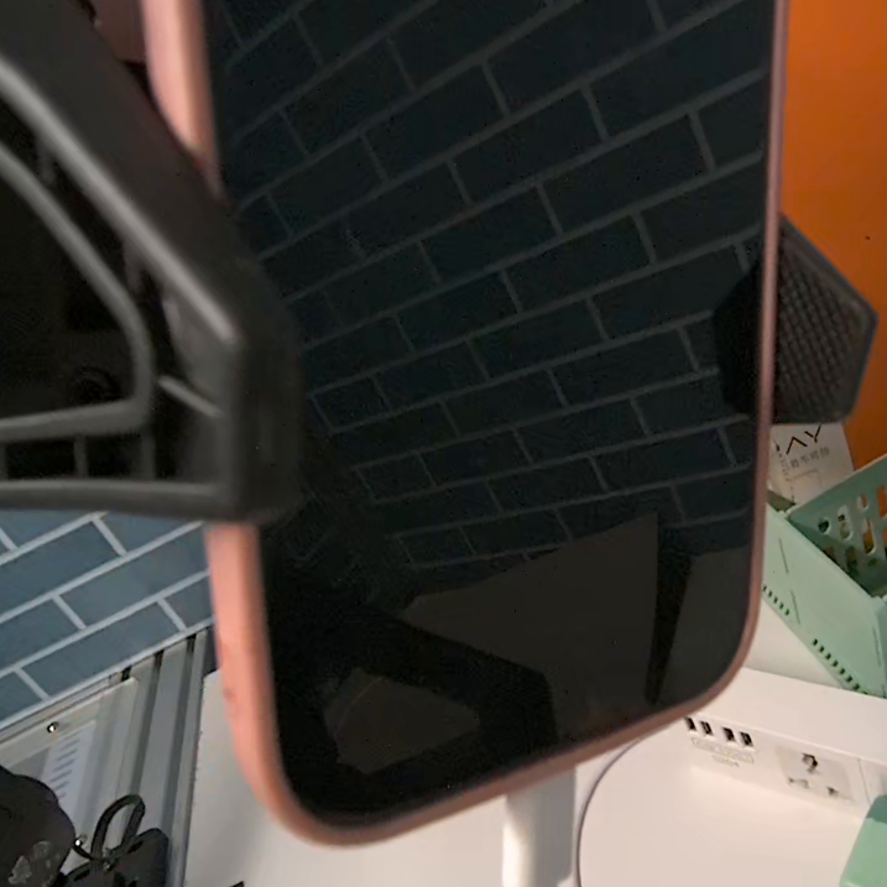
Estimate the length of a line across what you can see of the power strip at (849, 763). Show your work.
True size ≈ 5.3 cm
Endpoints: (837, 806), (870, 696)
Apparent size = √((870 - 837)² + (806 - 696)²) = 115 px
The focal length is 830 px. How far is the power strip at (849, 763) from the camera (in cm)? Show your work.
Distance = focal length · true size / apparent size = 830 · 5.3 / 115 = 38.3 cm
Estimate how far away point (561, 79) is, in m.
0.09
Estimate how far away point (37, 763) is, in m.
0.64
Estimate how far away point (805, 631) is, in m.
0.47
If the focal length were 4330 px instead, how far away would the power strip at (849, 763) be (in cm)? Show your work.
Distance = focal length · true size / apparent size = 4330 · 5.3 / 115 = 199.6 cm
